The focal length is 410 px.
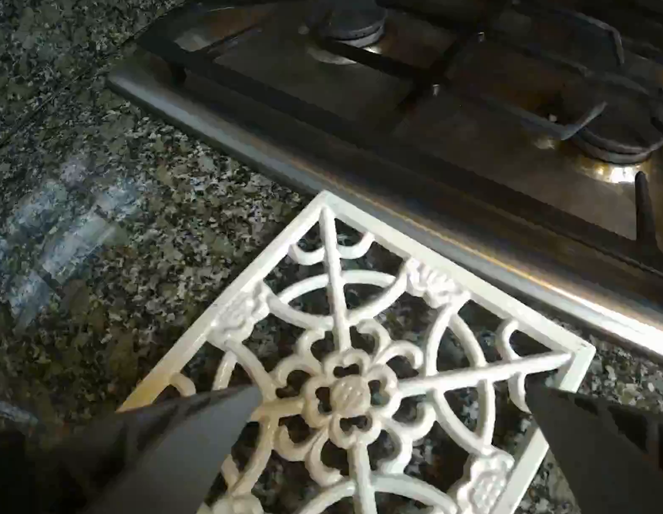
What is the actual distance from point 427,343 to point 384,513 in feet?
0.253

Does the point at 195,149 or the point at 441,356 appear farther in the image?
the point at 195,149

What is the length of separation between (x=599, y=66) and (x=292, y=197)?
0.814 feet

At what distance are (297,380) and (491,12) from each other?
314 mm

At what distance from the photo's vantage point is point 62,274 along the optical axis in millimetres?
259

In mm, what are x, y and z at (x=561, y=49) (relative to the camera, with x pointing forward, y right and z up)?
(286, 174, 163)

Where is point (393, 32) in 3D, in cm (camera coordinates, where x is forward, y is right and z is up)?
(32.3, 4.7, 18.2)

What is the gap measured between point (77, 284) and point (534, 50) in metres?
0.352

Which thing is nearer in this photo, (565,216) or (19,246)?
(565,216)

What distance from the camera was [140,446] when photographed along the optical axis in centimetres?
7.9

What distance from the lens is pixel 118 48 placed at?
38.5 cm

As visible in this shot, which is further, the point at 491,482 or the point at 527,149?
the point at 527,149

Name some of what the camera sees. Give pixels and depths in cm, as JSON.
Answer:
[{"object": "white trivet", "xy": [355, 445], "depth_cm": 17.0}]

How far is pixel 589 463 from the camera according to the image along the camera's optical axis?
0.075 m

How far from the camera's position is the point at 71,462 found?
0.069 metres

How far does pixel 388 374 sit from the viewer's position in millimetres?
184

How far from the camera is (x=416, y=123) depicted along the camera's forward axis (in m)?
0.271

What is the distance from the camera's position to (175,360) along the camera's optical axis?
202 millimetres
